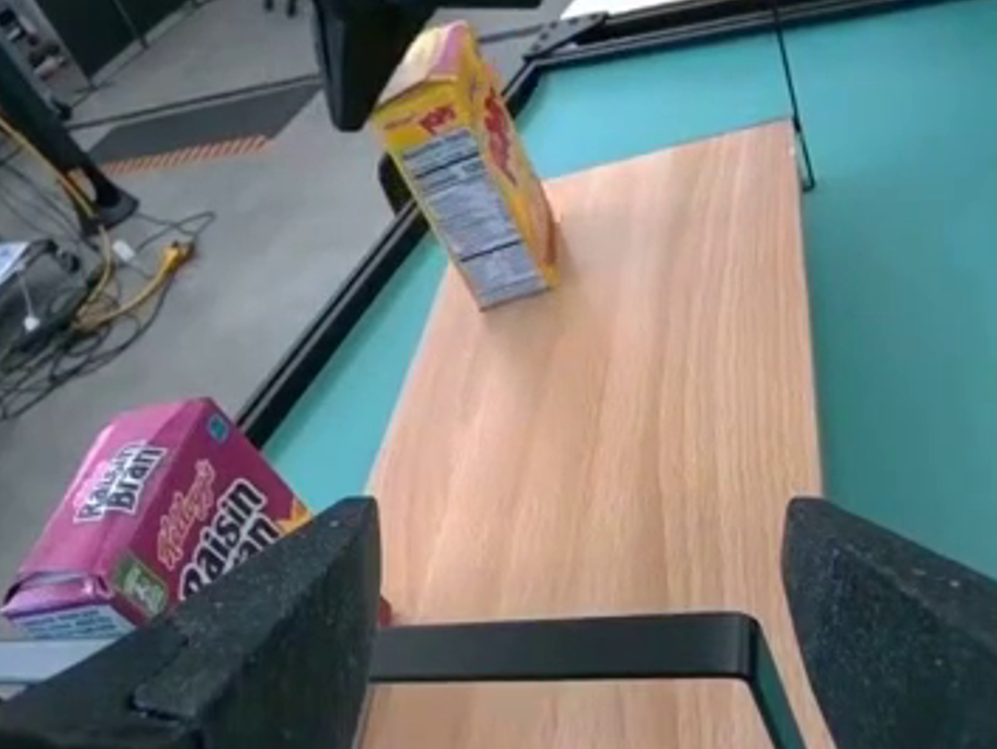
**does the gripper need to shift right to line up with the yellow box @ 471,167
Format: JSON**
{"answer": false}

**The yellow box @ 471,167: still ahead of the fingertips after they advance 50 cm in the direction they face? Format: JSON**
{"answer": false}

